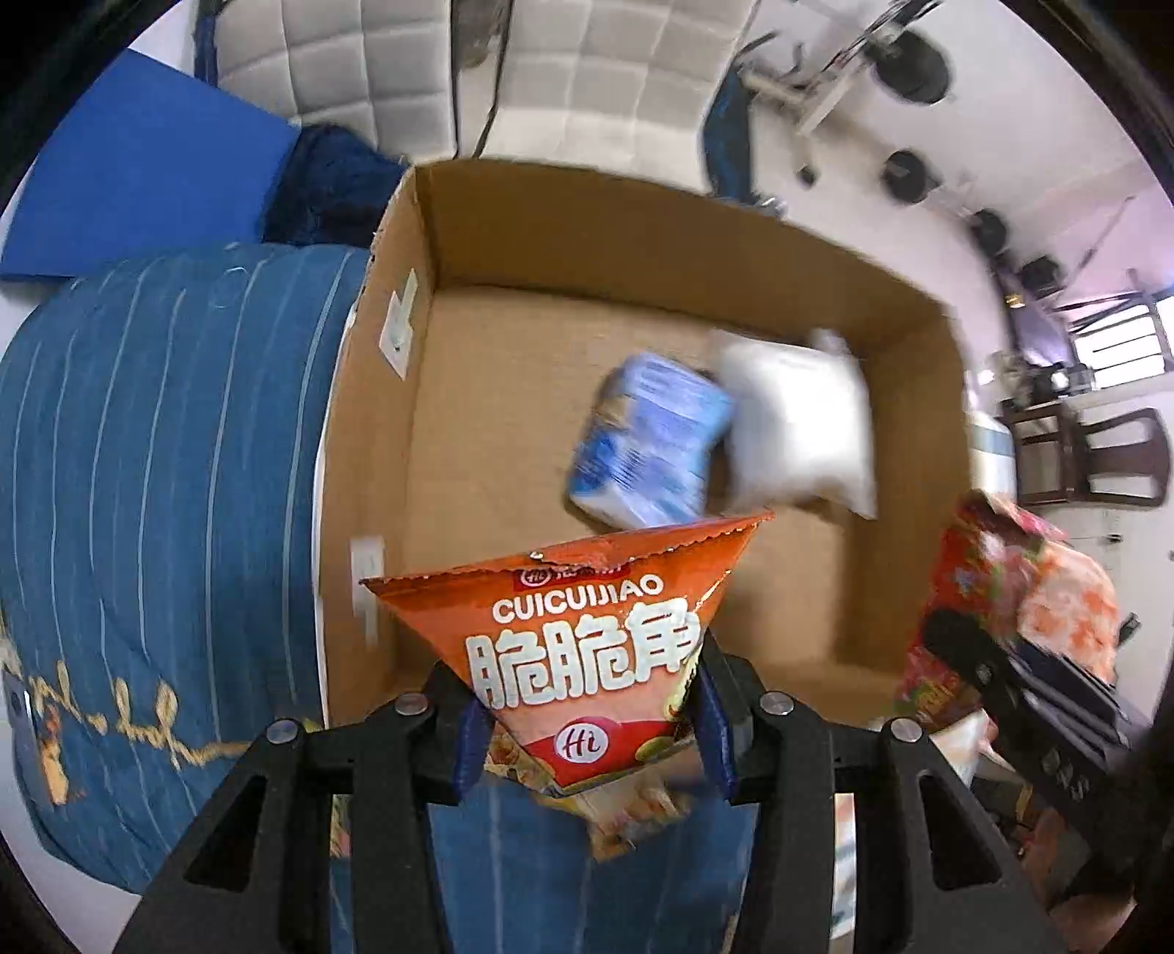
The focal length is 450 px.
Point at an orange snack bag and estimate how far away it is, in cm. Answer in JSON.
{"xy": [587, 638], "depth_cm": 8.7}
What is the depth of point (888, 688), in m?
0.22
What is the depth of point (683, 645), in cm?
9.0
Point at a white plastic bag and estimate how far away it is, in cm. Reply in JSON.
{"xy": [800, 425], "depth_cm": 23.1}
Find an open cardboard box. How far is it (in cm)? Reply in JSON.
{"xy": [514, 234], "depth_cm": 19.9}
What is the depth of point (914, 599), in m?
0.24
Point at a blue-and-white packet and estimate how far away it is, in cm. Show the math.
Position in the image: (652, 441)
Opposite edges: (587, 428), (710, 462)
Apparent span = sqrt((710 - 587)^2 + (462 - 428)^2) = 128 px
Real span ≈ 7.0 cm
Distance from the camera = focal length * real span / apparent span = 450 * 7.0 / 128 = 24.6 cm
